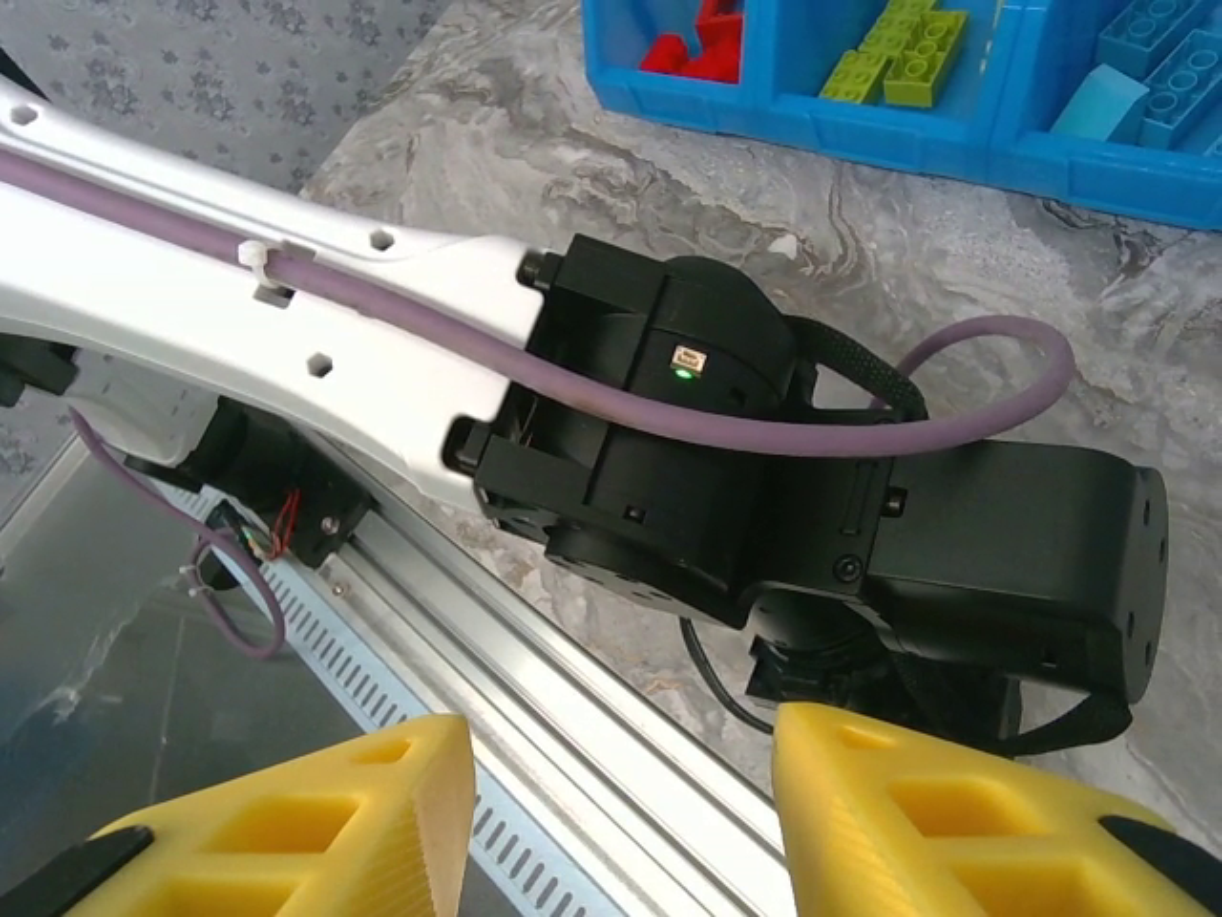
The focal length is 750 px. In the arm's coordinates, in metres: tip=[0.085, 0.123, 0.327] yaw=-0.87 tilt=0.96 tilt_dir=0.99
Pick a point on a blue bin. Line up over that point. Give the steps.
Blue bin: pixel (1028, 56)
Where the gripper would land: (874, 802)
Gap right in the picture ≈ 0.138 m
Gap up in the picture ≈ 0.335 m
Picture right, in the arm's axes = (cos(yaw), sin(yaw)) = (cos(-0.87), sin(-0.87)) = (0.645, -0.764)
Picture up, in the arm's axes = (-sin(yaw), cos(yaw)) = (0.764, 0.645)
Move = gap right × picture right + gap up × picture up = 0.138 × (0.645, -0.764) + 0.335 × (0.764, 0.645) = (0.345, 0.111) m
Target = tip + move = (0.085, 0.123) + (0.345, 0.111) = (0.430, 0.234) m
Length of the move = √(0.345² + 0.111²) = 0.362 m
Lined up before moving (within 0.02 m)? 0.362 ≥ 0.02, so no
